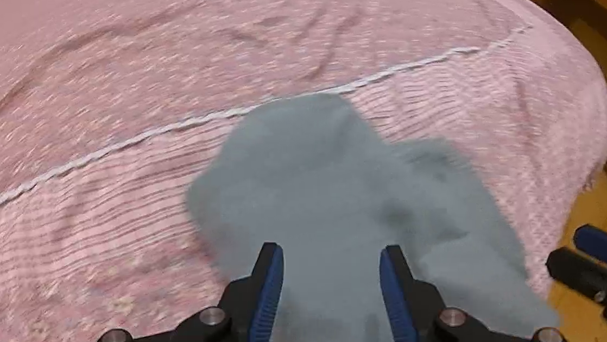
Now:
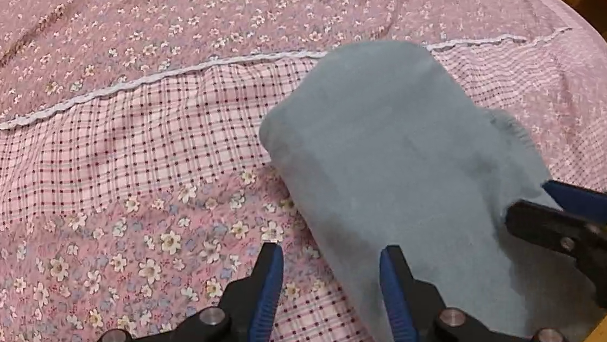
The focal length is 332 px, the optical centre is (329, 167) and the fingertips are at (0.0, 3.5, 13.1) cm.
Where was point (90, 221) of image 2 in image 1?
[60, 289]
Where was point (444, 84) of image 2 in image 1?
[359, 131]
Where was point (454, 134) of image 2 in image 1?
[369, 183]
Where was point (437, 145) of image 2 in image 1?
[352, 196]
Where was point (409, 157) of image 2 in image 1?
[326, 212]
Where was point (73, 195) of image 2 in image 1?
[44, 267]
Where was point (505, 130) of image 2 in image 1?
[438, 162]
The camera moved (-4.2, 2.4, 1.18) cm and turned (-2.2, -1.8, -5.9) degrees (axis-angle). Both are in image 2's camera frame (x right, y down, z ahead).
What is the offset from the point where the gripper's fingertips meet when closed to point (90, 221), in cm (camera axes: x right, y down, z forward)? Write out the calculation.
Same point in image 1: (60, 289)
Lens distortion: too large to triangulate
Depth ≈ 14.1 cm
Right of the camera ≈ -12.7 cm
Down from the camera ≈ 2.9 cm
Offset = (right, down, depth) − fingertips = (-12.7, 2.9, 14.1) − (0.0, 3.5, 13.1) = (-12.7, -0.6, 1.0) cm
Is that point where the fingertips would close? no
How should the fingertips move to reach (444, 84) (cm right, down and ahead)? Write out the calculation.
Same point in image 1: (359, 131)
Lens distortion: too large to triangulate
Depth ≈ 18.7 cm
Right of the camera ≈ 7.0 cm
Down from the camera ≈ -5.0 cm
Offset = (right, down, depth) − fingertips = (7.0, -5.0, 18.7) − (0.0, 3.5, 13.1) = (7.0, -8.5, 5.6) cm
Is that point where the fingertips would close? no
